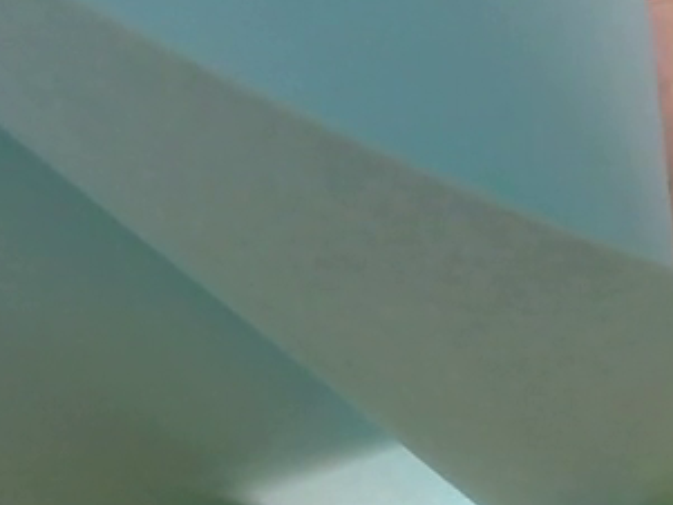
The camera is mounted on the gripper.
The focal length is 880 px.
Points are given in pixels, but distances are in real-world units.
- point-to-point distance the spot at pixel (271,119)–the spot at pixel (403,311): 2.3 cm
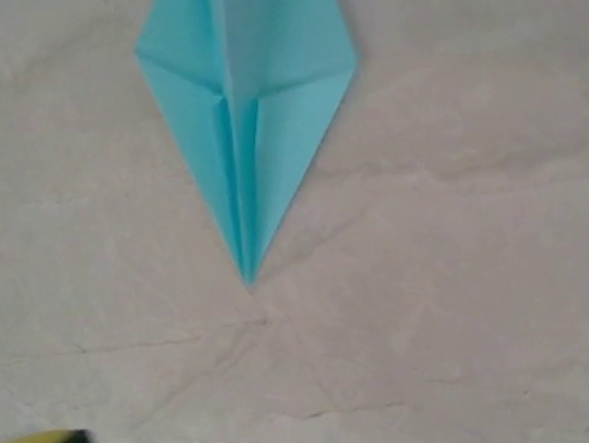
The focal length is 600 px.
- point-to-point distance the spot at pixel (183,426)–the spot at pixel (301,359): 6.9 cm
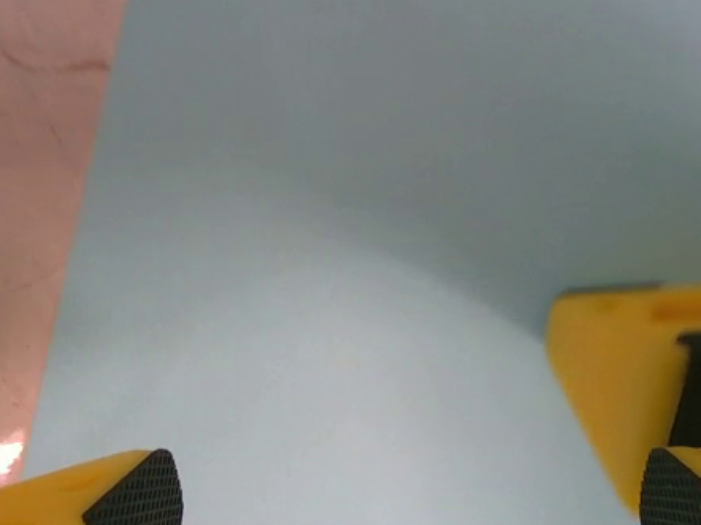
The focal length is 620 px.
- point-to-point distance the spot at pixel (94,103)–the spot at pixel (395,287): 7.4 cm
